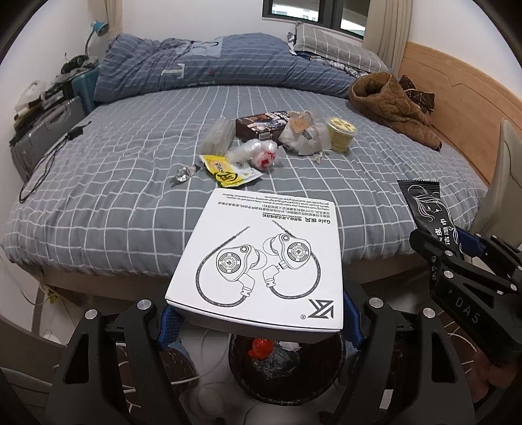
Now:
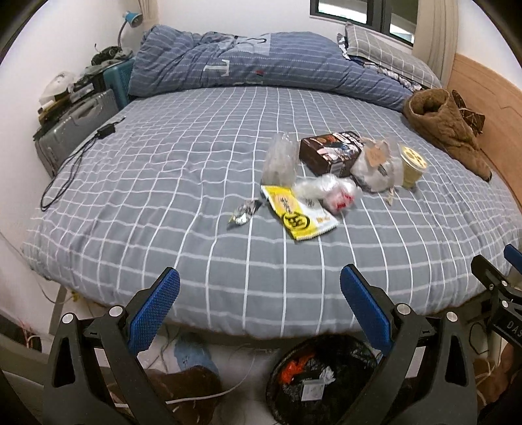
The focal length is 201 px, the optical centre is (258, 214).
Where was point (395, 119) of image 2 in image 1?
[340, 104]
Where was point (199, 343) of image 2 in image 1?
hidden
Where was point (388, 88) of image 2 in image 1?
[333, 78]
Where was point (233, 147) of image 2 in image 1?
[181, 133]
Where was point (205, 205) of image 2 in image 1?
[156, 174]
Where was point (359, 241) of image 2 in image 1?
[284, 188]
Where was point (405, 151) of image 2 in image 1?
[332, 120]
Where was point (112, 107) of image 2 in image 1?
[79, 113]
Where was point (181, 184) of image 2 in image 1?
[138, 162]
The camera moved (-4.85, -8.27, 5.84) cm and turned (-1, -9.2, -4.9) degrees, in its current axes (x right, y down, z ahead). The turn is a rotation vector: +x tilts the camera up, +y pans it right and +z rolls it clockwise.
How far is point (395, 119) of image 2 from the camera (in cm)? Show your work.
Match in image 1: (340, 104)
Lens distortion: too large to triangulate
Estimated depth ≈ 67.6 cm
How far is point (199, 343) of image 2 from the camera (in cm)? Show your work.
Match in image 1: hidden, so can't triangulate
Estimated depth ≈ 56.7 cm
